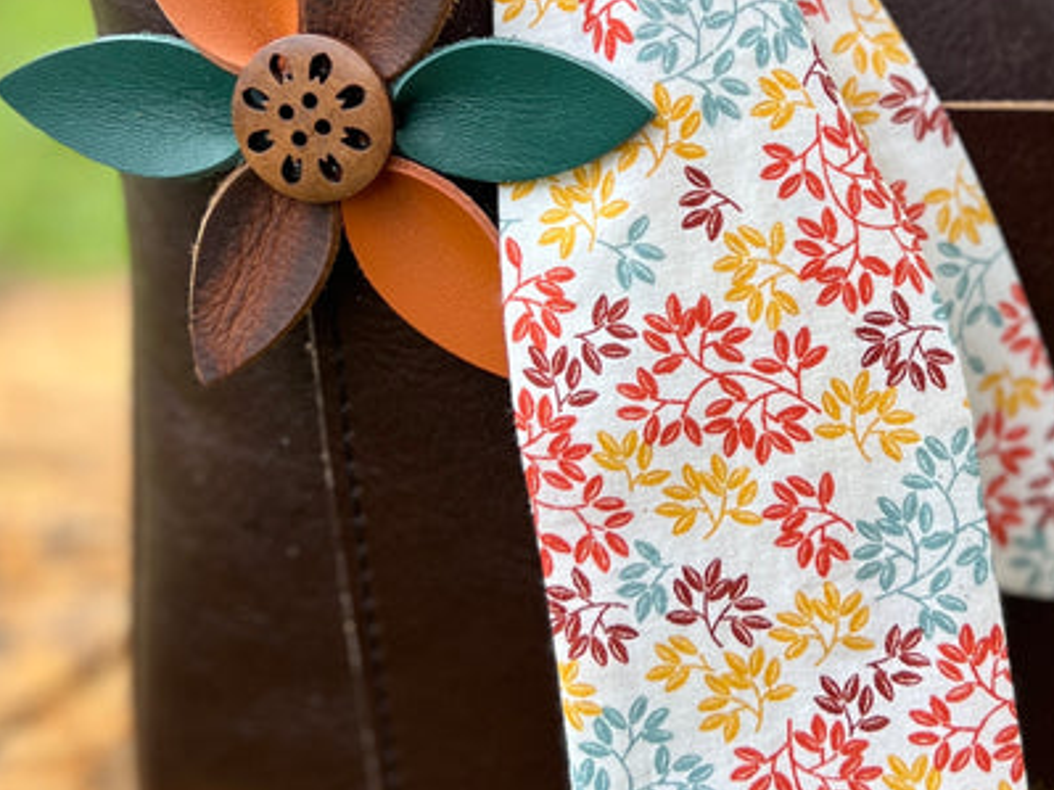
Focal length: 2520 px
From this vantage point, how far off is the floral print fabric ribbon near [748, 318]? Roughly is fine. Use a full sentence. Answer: The range from the camera to the floral print fabric ribbon near [748, 318] is 0.37 m.
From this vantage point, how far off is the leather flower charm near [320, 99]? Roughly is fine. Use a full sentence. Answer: The range from the camera to the leather flower charm near [320, 99] is 0.36 m.
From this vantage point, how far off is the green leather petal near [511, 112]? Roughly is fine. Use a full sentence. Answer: The range from the camera to the green leather petal near [511, 112] is 0.36 m.
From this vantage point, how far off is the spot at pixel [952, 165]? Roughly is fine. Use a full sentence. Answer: The range from the camera to the spot at pixel [952, 165] is 0.40 m.
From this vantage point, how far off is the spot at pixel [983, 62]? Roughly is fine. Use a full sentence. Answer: The range from the camera to the spot at pixel [983, 62] is 0.43 m.
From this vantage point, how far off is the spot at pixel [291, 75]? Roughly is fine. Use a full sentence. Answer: The range from the camera to the spot at pixel [291, 75] is 0.36 m.
